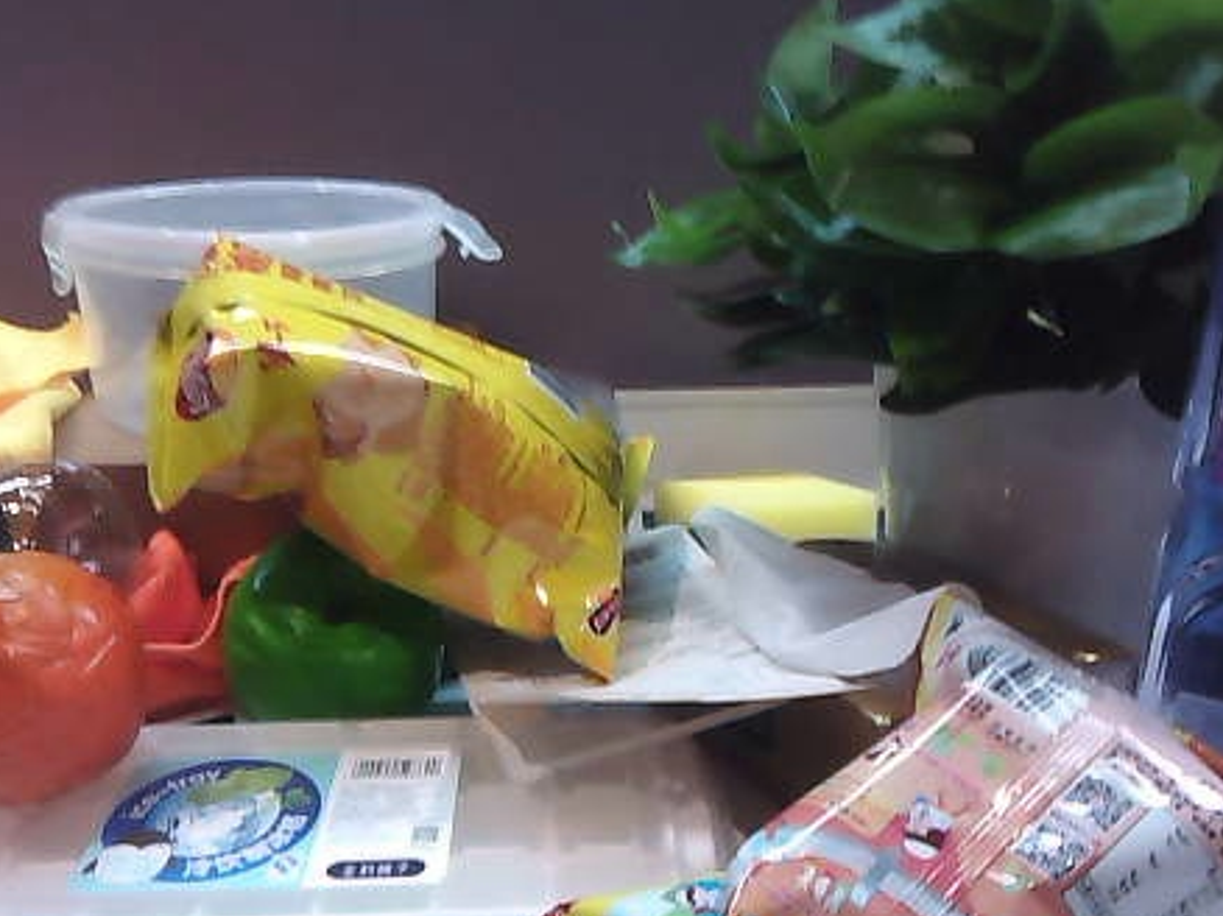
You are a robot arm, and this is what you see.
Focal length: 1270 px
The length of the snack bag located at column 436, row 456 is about 0.16 meters.
